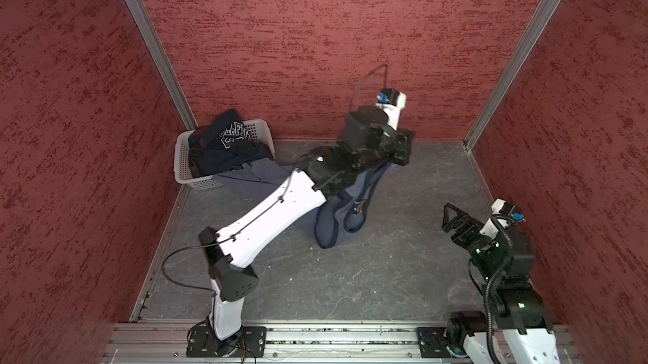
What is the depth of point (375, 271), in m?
0.883
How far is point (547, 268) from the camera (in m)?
0.848
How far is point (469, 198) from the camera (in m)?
1.063
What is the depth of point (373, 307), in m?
0.817
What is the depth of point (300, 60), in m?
0.967
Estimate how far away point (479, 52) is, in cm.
96.3
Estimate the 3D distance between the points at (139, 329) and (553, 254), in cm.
119.7
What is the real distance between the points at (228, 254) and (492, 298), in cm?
48.1
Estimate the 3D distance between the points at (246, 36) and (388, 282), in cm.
88.8
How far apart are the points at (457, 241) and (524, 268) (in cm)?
14.8
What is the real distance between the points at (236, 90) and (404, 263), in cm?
85.0
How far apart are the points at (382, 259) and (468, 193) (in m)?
0.447
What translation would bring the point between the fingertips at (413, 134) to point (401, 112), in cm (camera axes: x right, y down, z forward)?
-5.2, -3.3, -8.3
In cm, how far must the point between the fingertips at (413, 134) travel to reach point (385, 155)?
13.7
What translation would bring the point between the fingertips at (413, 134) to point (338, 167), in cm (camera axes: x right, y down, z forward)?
-18.0, 7.6, -17.2
